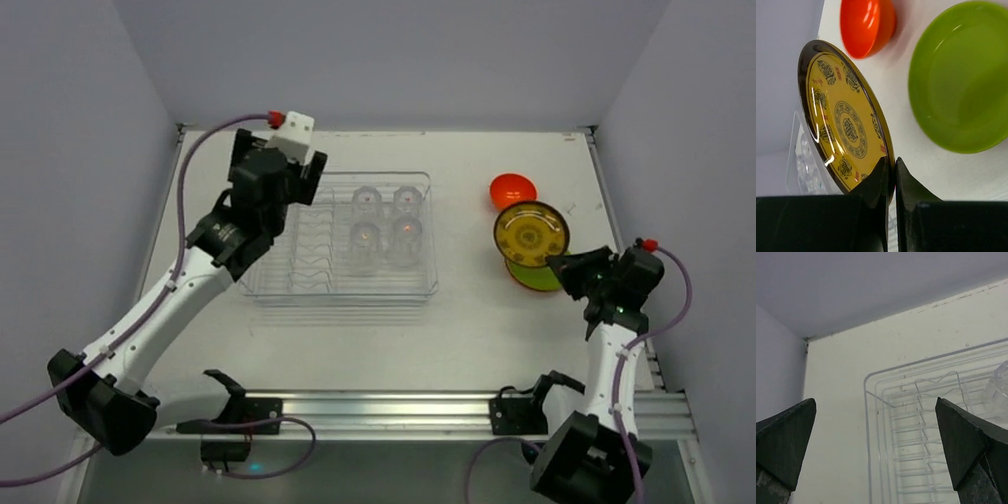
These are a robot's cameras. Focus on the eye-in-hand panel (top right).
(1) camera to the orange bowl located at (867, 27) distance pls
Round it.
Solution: 33 cm
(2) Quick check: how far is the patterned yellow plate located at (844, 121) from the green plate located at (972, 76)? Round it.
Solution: 14 cm
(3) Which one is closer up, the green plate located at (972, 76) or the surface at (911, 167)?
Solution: The green plate located at (972, 76)
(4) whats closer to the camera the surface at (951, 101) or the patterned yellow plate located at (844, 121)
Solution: The patterned yellow plate located at (844, 121)
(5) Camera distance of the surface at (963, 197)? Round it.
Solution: 26 cm
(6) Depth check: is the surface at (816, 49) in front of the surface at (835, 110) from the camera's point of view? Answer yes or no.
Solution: Yes
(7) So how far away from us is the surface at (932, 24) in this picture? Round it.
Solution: 23 cm
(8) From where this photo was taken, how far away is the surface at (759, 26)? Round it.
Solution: 52 cm
